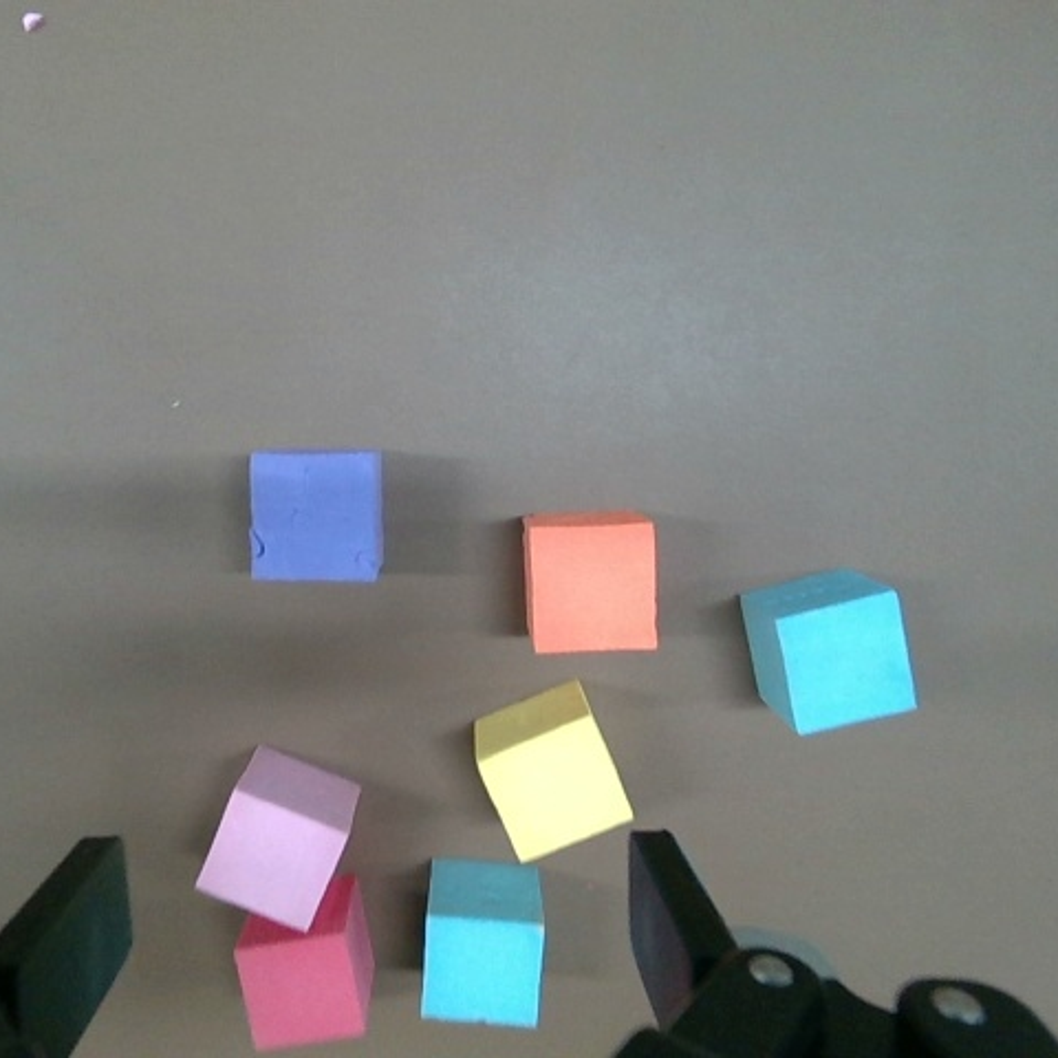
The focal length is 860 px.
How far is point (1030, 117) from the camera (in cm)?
42.0
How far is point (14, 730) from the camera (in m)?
0.486
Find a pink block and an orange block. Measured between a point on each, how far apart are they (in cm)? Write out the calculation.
Pink block: at (307, 981), depth ≈ 44.4 cm
Orange block: at (591, 563), depth ≈ 40.3 cm
Difference in the image plane ≈ 26.2 cm
Depth difference = 44.4 - 40.3 = 4.1 cm
Total distance = √(difference in the image plane² + depth difference²) = √(26.2² + 4.1²) = 26.5 cm
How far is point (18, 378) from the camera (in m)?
0.456
